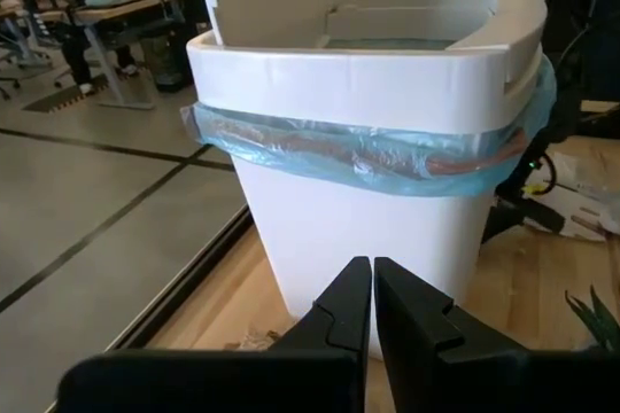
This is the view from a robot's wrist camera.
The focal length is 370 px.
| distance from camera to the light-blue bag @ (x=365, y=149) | 20 cm |
